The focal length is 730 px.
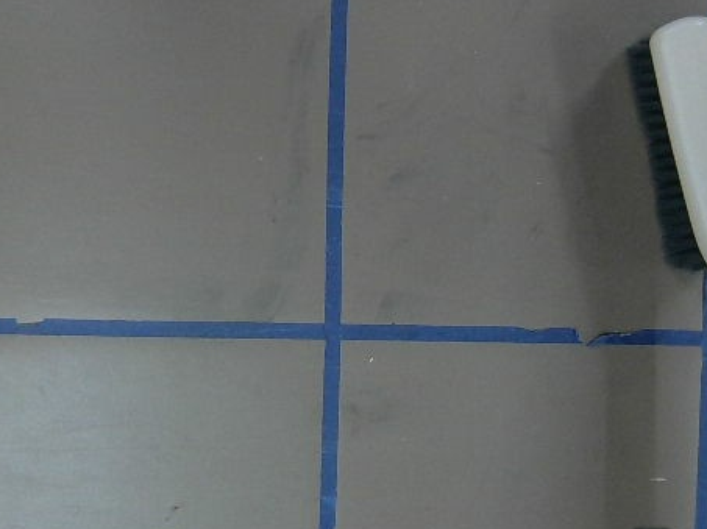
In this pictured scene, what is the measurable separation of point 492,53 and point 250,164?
0.528 feet

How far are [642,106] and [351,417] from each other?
26.1cm

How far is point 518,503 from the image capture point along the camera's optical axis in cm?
44.4

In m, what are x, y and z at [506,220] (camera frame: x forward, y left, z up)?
(0.444, -0.093, 0.027)

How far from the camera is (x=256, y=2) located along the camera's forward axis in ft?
1.429

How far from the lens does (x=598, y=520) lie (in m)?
0.447

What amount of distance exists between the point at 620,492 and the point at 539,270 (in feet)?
0.486

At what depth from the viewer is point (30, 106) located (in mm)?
428

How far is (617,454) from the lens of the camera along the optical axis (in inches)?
17.62

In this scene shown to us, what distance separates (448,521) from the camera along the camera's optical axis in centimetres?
44.2

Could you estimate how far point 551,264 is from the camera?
44.6cm

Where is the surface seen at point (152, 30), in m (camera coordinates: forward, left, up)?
(0.432, 0.119, 0.138)

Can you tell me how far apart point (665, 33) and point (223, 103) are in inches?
9.98

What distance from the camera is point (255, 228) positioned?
0.436 m

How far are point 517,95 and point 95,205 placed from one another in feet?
0.857

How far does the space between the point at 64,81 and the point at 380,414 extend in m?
0.273

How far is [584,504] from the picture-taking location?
44.6cm

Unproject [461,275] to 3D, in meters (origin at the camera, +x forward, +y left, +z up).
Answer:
(0.443, -0.066, -0.007)
